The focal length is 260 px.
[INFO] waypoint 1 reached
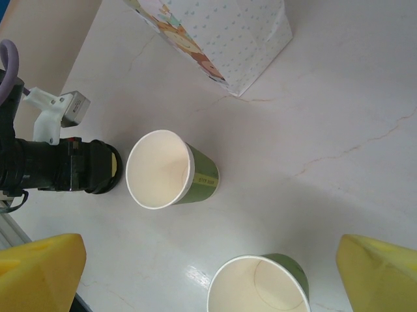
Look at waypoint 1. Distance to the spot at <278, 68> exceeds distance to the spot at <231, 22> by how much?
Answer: approx. 96 millimeters
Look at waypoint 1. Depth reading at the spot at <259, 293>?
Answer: approx. 311 millimeters
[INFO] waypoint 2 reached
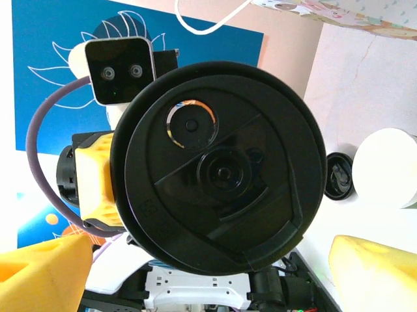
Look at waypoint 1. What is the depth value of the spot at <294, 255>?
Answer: approx. 302 millimeters
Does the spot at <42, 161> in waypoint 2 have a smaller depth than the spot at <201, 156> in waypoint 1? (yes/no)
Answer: no
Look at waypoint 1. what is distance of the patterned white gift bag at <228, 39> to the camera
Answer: approx. 275 millimeters
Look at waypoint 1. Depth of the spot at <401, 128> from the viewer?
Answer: approx. 278 millimeters
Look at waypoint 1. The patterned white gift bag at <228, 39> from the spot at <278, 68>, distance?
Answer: approx. 112 millimeters
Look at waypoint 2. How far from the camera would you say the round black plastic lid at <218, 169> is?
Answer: approx. 96 millimeters
